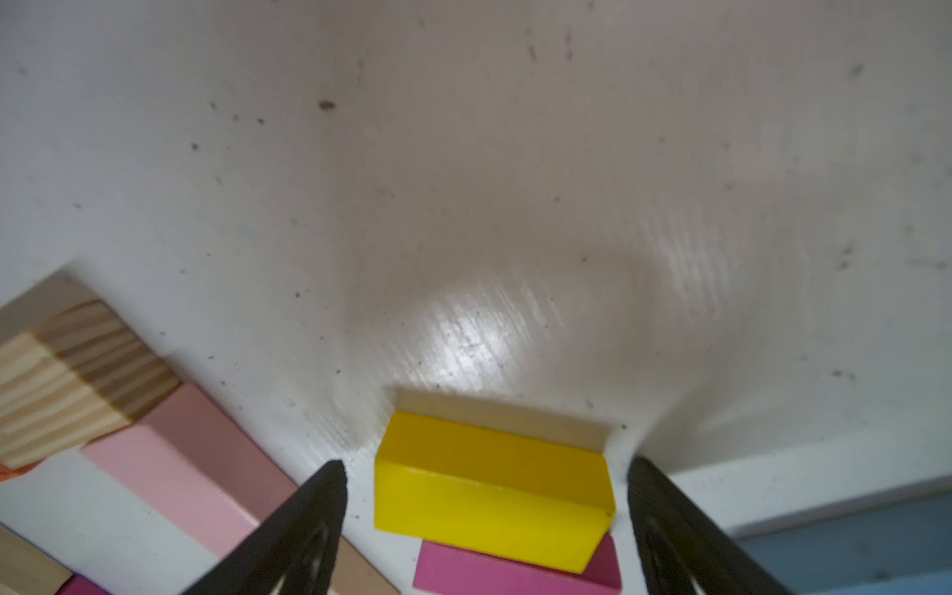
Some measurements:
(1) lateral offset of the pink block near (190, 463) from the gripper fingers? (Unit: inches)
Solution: 3.3 to the left
